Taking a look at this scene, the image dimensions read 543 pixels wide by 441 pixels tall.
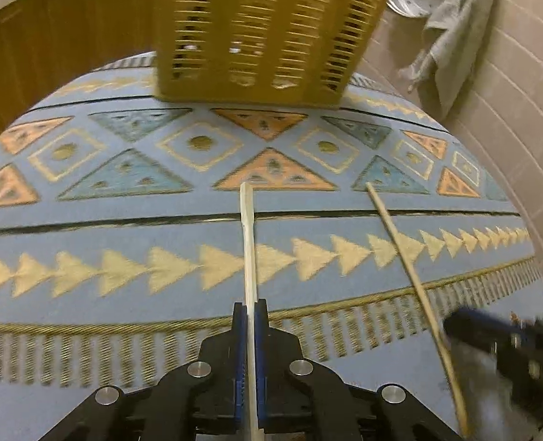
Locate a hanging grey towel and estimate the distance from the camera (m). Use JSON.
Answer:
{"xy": [452, 32], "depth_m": 0.373}

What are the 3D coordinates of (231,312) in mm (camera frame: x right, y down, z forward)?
(-20, 46, 141)

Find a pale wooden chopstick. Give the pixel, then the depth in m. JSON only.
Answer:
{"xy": [247, 247], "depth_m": 0.163}

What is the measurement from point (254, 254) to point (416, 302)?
0.111 meters

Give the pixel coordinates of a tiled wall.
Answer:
(539, 123)

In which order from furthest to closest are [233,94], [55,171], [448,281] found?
[233,94], [448,281], [55,171]

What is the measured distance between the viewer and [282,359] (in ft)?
0.284

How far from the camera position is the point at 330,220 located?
0.191 meters

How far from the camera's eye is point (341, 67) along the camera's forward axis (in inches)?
9.40

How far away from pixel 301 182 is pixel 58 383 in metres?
0.192

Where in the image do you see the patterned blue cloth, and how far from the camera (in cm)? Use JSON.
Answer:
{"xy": [84, 237], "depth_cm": 14.1}

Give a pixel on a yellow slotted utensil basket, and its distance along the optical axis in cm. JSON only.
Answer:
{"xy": [262, 21], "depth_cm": 18.4}

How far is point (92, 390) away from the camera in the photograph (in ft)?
0.325

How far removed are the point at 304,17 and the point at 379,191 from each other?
0.149 m

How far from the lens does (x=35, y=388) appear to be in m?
0.089

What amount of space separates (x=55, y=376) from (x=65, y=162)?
0.140 meters

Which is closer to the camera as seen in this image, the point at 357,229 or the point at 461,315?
the point at 461,315

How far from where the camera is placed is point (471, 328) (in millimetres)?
130

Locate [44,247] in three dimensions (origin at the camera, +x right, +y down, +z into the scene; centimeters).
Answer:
(-12.8, 1.3, 13.0)

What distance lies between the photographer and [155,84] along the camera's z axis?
0.716 ft

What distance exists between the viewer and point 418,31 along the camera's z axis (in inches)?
21.34

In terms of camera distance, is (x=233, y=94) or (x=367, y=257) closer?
(x=367, y=257)
